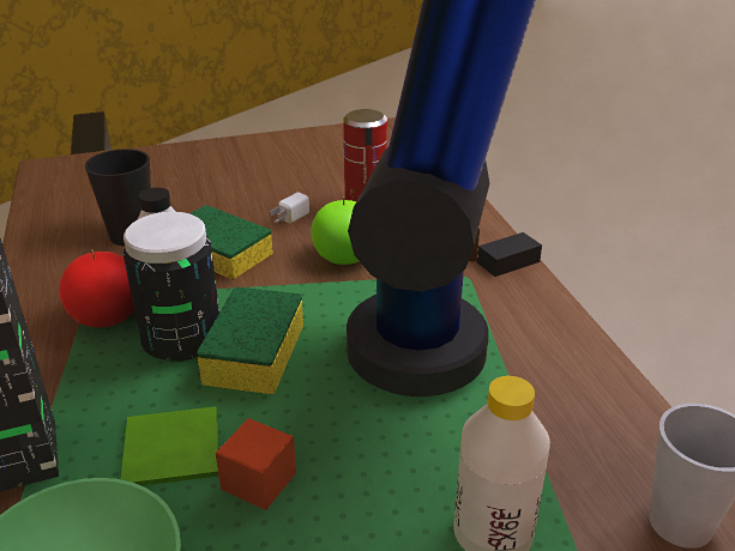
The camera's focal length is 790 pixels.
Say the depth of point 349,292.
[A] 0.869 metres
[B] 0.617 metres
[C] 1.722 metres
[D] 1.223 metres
[A] 0.869 metres
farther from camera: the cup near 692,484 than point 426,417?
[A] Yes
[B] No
[B] No
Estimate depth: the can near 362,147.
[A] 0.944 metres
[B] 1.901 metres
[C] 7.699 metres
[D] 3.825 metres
[A] 0.944 metres
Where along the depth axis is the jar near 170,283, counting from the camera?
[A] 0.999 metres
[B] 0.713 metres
[B] 0.713 metres
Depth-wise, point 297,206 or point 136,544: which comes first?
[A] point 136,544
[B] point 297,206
[A] point 136,544
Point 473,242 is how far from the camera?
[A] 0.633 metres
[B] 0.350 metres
[A] 0.633 metres
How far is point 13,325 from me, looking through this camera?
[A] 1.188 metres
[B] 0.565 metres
[B] 0.565 metres
